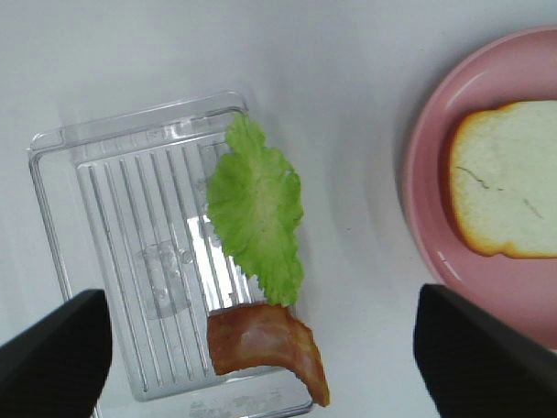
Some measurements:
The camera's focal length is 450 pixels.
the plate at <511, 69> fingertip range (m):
0.276
